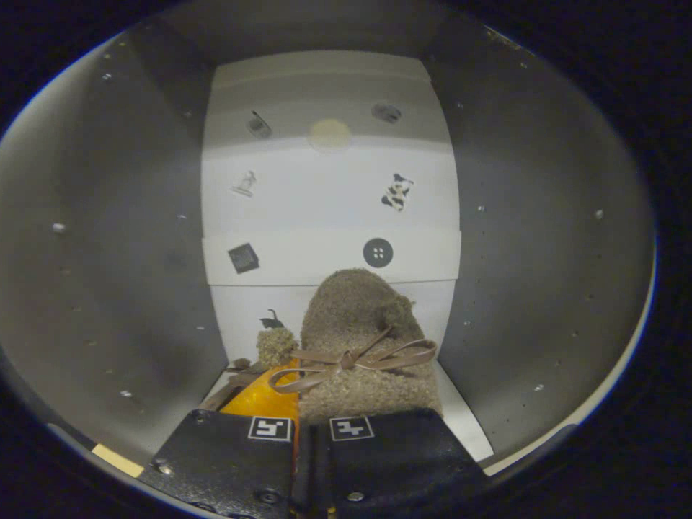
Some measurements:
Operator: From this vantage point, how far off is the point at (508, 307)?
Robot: 18.8cm
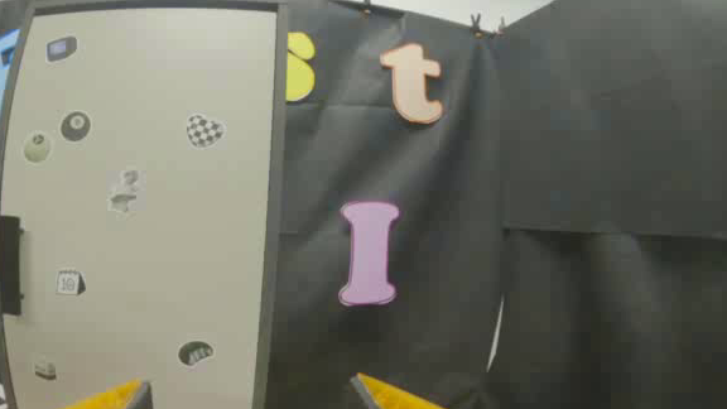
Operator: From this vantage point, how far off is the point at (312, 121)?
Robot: 108.2cm
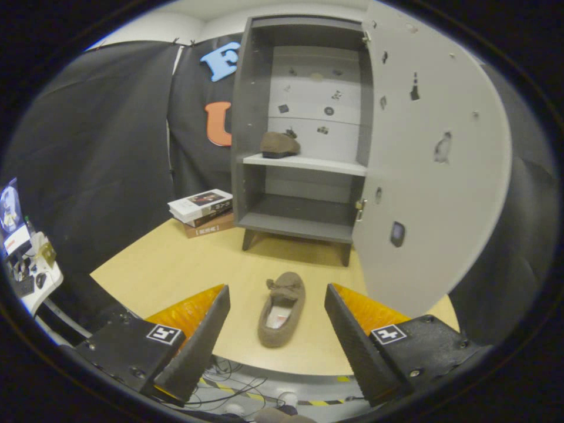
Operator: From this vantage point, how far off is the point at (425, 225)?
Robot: 18.7cm
